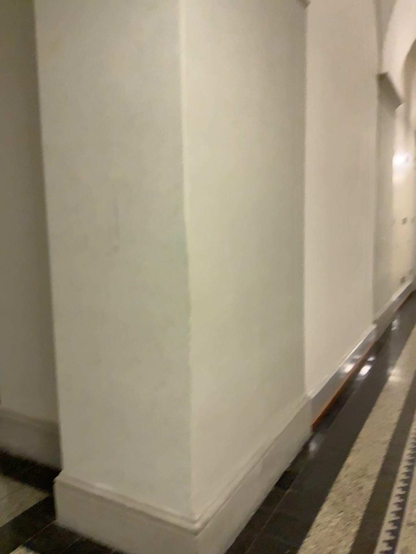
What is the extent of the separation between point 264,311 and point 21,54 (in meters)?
2.04

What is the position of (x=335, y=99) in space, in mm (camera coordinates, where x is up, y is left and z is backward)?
(1246, -935, -3348)

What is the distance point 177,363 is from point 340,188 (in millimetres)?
2659

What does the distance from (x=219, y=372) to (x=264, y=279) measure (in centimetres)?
55

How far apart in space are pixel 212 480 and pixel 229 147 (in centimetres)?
148

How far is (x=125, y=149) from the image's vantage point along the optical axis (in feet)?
6.10

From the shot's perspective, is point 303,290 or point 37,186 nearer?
point 37,186

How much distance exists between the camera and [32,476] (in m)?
2.66

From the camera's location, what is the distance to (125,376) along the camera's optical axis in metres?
2.01

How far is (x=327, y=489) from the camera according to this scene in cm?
251

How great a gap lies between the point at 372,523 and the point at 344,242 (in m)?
2.74

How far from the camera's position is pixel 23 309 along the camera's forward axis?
2846 mm

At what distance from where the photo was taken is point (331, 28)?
328cm

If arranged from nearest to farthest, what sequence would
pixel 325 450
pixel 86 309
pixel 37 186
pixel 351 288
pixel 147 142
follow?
pixel 147 142, pixel 86 309, pixel 37 186, pixel 325 450, pixel 351 288

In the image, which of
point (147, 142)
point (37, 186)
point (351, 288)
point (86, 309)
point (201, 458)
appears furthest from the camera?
point (351, 288)

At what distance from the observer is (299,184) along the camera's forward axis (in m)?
2.87

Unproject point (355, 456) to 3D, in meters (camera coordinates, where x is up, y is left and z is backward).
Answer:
(-1.16, -0.92, -2.87)

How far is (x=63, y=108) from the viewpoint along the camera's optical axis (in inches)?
78.9

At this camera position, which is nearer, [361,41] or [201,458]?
[201,458]

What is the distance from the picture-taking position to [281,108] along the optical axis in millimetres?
2621

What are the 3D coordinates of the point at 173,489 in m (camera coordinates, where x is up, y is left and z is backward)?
(-0.92, 0.14, -1.93)

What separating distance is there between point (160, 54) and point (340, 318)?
3.08m

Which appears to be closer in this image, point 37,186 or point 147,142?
point 147,142
